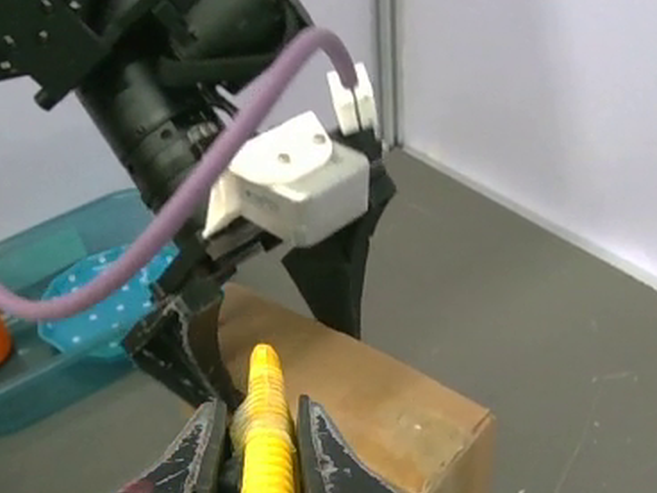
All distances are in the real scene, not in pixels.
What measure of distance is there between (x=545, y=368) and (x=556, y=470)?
12.3cm

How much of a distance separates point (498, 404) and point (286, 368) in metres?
0.365

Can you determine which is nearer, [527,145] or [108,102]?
[108,102]

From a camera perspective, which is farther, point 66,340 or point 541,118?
point 541,118

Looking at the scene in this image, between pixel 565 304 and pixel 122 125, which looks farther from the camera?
pixel 565 304

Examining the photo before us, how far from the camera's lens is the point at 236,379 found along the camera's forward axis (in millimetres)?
365

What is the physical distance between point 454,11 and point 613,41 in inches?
8.82

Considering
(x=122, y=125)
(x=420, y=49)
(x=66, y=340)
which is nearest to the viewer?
(x=122, y=125)

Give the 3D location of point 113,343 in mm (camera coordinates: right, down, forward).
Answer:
(-221, 99, 699)

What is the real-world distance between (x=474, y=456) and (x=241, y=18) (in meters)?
0.234

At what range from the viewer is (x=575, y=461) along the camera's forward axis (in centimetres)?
61.2

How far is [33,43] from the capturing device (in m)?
0.310

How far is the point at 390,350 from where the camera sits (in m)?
0.737

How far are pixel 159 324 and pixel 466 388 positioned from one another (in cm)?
43.9

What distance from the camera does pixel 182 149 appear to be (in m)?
0.342

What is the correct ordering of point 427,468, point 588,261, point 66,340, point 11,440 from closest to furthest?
point 427,468, point 11,440, point 66,340, point 588,261

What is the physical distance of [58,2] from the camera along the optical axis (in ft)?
0.991

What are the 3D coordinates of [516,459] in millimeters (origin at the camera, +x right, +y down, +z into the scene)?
(168, 190, 618)

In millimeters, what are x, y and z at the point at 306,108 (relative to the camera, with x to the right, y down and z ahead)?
(-32, -190, 1000)

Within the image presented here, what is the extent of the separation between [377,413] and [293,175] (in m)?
0.134

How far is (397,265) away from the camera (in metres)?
0.855

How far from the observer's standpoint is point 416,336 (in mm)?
753

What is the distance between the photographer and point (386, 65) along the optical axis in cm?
103.5
